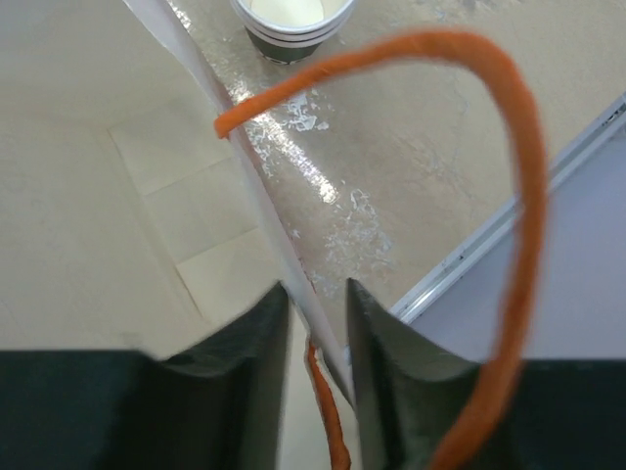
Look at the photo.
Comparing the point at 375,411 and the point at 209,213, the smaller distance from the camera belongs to the point at 375,411.
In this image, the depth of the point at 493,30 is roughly 0.380 m.
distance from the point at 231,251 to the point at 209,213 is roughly 0.042 m
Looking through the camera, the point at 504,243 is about 0.446 m away.
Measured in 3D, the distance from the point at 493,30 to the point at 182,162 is 0.332 m.
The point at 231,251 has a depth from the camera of 0.383 m.
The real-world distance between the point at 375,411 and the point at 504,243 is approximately 0.427 m.
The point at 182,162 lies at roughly 0.361 m from the camera.
